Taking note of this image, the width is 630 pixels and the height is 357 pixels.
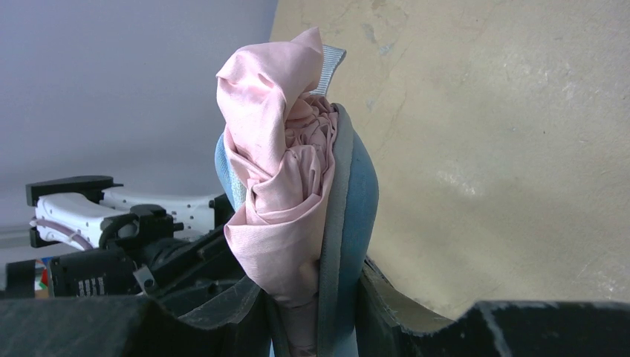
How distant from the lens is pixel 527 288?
28.5 centimetres

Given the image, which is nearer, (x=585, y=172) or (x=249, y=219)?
(x=249, y=219)

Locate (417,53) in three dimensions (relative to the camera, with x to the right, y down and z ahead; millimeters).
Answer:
(111, -148, 368)

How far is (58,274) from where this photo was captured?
24.7 cm

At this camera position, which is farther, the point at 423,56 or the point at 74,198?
the point at 74,198

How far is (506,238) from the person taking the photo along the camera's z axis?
29.9 cm

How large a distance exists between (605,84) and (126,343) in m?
0.317

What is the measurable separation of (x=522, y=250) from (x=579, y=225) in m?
0.050

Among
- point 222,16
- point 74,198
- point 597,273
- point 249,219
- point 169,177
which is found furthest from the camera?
point 169,177

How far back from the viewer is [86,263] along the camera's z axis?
26.1cm

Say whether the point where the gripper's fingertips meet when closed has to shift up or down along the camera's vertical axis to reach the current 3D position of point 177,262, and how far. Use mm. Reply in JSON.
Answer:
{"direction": "down", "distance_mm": 24}

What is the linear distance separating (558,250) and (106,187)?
0.613 metres

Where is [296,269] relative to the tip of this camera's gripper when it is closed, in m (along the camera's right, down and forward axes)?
(-0.005, -0.010, -0.051)

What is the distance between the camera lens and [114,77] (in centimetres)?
57.9

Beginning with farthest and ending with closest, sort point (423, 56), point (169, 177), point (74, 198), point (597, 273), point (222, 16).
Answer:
point (169, 177), point (222, 16), point (74, 198), point (423, 56), point (597, 273)

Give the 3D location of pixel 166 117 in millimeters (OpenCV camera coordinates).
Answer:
(-323, -135, 670)

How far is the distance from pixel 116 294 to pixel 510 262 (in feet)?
1.146

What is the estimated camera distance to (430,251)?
36.9cm

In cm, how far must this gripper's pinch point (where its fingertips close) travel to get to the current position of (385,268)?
30.9

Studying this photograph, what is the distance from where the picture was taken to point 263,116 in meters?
0.086

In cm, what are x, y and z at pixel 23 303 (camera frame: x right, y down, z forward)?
(-3.1, 1.2, 3.3)

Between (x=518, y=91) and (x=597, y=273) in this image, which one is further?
(x=518, y=91)

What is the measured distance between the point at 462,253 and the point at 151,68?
60.9 cm

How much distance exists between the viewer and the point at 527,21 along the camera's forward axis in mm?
273

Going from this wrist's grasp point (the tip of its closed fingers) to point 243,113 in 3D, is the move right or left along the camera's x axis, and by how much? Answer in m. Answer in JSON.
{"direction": "left", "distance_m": 0.019}

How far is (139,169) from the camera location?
70.8 centimetres

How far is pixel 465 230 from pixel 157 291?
0.287 meters
